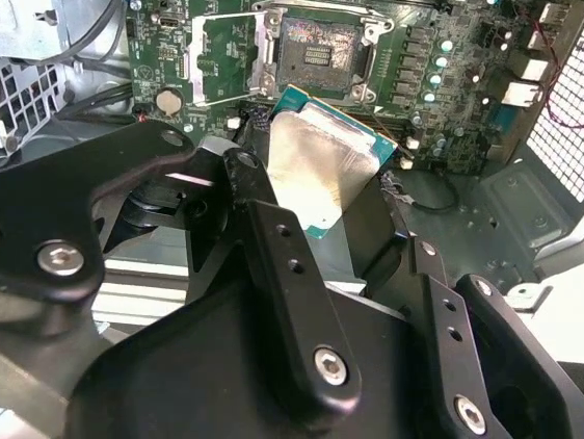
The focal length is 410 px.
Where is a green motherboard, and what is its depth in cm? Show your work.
Position in the image: (397, 30)
Endpoints: (130, 56), (508, 56)
Size in the image = 508 − 130 = 378 px
Physical size ≈ 28.6 cm
Distance from the camera = focal length × physical size / size in the image = 410 × 28.6 / 378 = 31.0 cm
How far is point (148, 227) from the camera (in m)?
0.109
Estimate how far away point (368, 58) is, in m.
0.310
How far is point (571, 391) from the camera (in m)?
0.084
